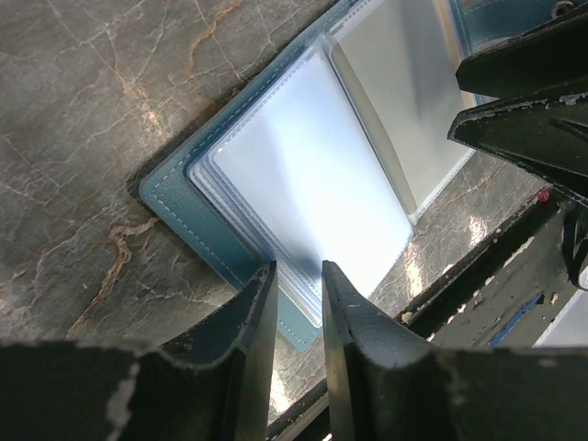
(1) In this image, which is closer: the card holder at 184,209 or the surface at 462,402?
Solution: Pretty sure it's the surface at 462,402.
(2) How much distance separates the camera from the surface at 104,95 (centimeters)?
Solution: About 10.8 cm from the camera.
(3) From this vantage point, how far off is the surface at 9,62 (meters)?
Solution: Roughly 0.095 m.
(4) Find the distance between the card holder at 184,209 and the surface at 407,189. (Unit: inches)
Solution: Roughly 4.0 in in a straight line.
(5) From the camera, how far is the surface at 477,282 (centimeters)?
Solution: The surface at 477,282 sits about 26.4 cm away.
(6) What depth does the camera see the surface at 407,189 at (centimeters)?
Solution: 18.0 cm from the camera.
